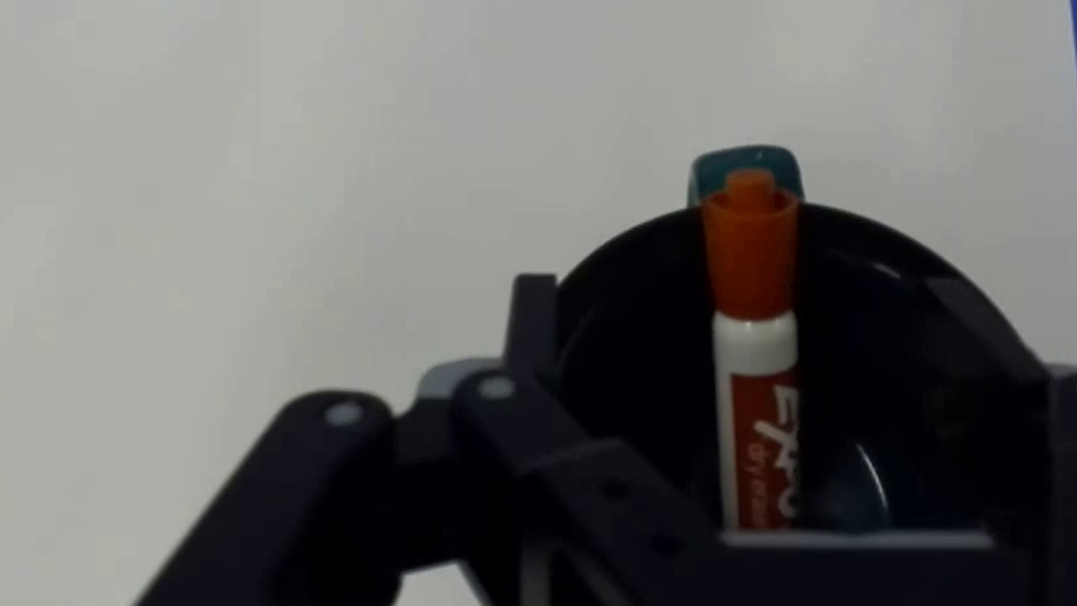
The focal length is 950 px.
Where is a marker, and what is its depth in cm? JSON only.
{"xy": [747, 212], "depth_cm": 18.2}
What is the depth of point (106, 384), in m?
0.292
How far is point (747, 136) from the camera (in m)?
0.319
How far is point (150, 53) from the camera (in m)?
0.355
